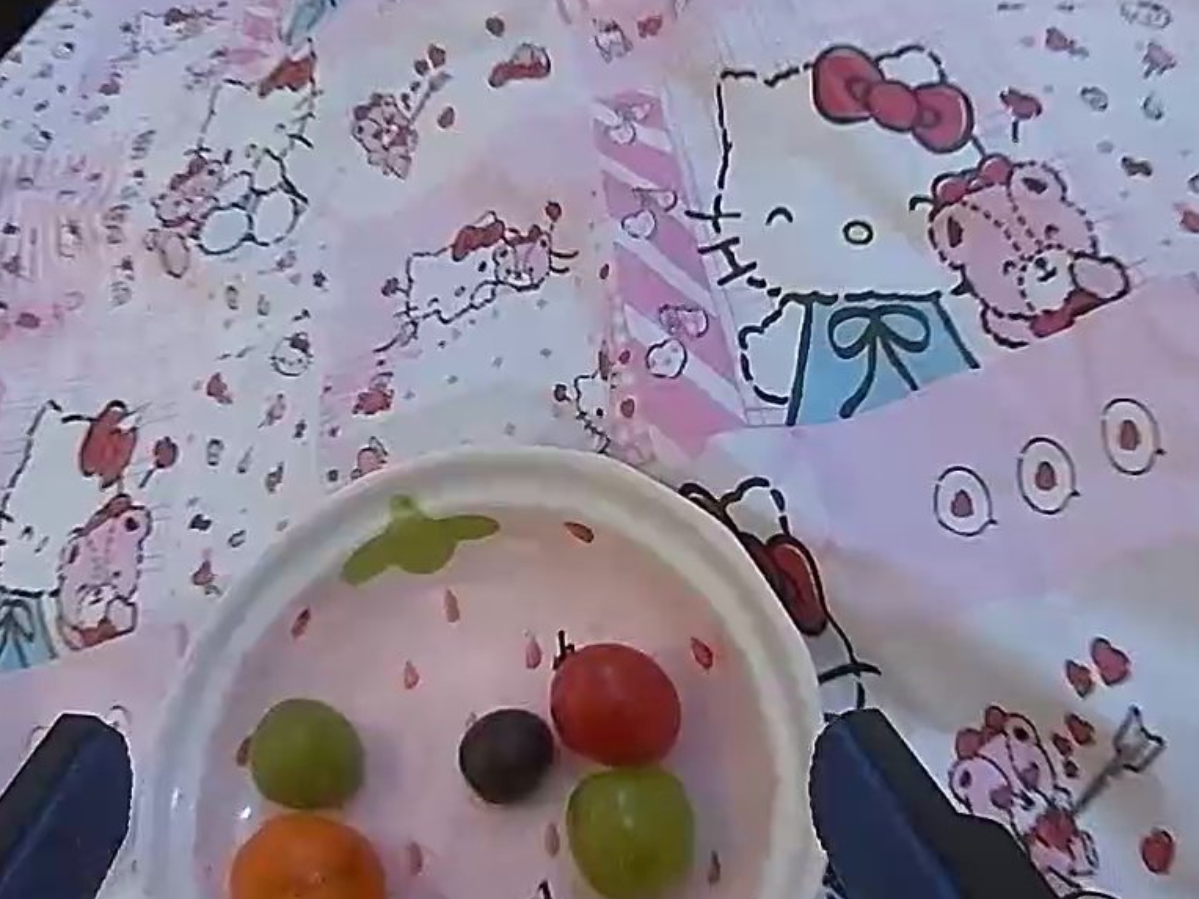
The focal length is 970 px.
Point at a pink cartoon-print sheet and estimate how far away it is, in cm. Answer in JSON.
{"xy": [1097, 96], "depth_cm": 22.1}
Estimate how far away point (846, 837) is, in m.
0.10
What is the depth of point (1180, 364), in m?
0.18
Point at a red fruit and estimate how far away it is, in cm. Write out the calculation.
Pixel: (617, 711)
Edge pixels: (550, 705), (680, 705)
Span in pixels = 680 - 550 = 130 px
Real span: about 3.1 cm
Depth = focal length * real span / span in pixels = 970 * 3.1 / 130 = 23.1 cm
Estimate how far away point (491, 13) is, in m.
0.39
